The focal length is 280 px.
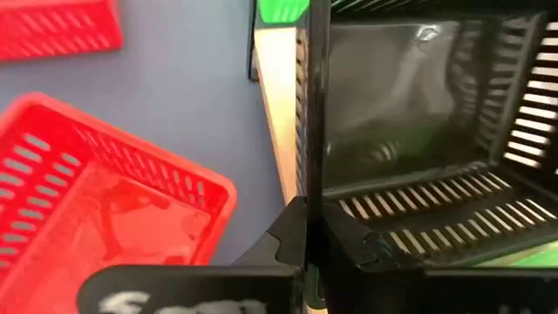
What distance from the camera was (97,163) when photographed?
18.2 centimetres

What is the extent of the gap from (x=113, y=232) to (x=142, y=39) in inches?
5.56

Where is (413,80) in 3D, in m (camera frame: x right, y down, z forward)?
(0.070, -0.042, 0.147)

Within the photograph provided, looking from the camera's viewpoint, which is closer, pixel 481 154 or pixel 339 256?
pixel 339 256

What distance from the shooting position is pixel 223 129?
0.668 feet

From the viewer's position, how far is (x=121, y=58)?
0.205m

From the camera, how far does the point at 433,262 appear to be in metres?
0.126

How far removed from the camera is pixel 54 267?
16.3 cm

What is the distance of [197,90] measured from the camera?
209mm

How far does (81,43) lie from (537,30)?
0.911 ft

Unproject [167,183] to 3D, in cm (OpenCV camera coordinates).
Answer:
(-6.5, 1.3, 16.4)

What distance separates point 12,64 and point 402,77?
0.823ft

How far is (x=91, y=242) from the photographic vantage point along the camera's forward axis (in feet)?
0.558

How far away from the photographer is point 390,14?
0.431 feet

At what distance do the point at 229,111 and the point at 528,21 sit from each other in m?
0.183

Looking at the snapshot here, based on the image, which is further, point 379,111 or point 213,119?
point 213,119

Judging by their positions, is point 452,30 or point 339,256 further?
point 452,30

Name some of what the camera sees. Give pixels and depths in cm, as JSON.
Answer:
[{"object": "shelf board", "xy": [275, 113], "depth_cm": 16.5}]
